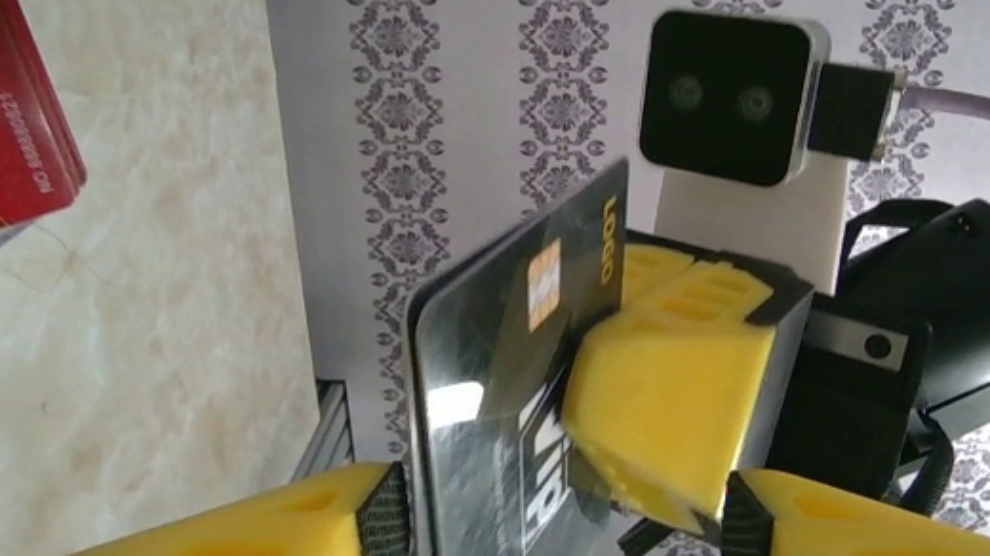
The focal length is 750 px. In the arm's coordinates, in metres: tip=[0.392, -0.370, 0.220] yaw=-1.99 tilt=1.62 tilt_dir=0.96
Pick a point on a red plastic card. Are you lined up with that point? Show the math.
Red plastic card: at (6, 99)
Spot straight below the gripper: (457, 506)
Offset right in the picture ≈ -0.108 m
Offset up in the picture ≈ -0.003 m
Picture right, in the arm's axes = (cos(yaw), sin(yaw)) = (cos(-1.99), sin(-1.99)) = (-0.407, -0.913)
Picture up, in the arm's axes = (-sin(yaw), cos(yaw)) = (0.913, -0.407)
Move = offset right × picture right + offset up × picture up = -0.108 × (-0.407, -0.913) + (-0.003) × (0.913, -0.407) = (0.041, 0.100) m
Goal = tip + move = (0.392, -0.370) + (0.041, 0.100) = (0.433, -0.270) m
Length of the move = √(0.041² + 0.100²) = 0.108 m
Lined up (within 0.02 m)? 0.108 ≥ 0.02, so no
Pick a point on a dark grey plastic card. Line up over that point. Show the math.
Dark grey plastic card: at (507, 433)
Spot straight below the gripper: (457, 506)
Offset right in the picture ≈ -0.012 m, after correcting for the viewing angle (in raw pixels, the point is right of the landing spot)
Offset up in the picture ≈ 0.002 m
Picture right, in the arm's axes = (cos(yaw), sin(yaw)) = (cos(-1.99), sin(-1.99)) = (-0.407, -0.913)
Picture up, in the arm's axes = (-sin(yaw), cos(yaw)) = (0.913, -0.407)
Move = offset right × picture right + offset up × picture up = -0.012 × (-0.407, -0.913) + 0.002 × (0.913, -0.407) = (0.007, 0.010) m
Goal = tip + move = (0.392, -0.370) + (0.007, 0.010) = (0.399, -0.360) m
Length of the move = √(0.007² + 0.010²) = 0.012 m
Already lined up (within 0.02 m)? 0.012 < 0.02, so yes
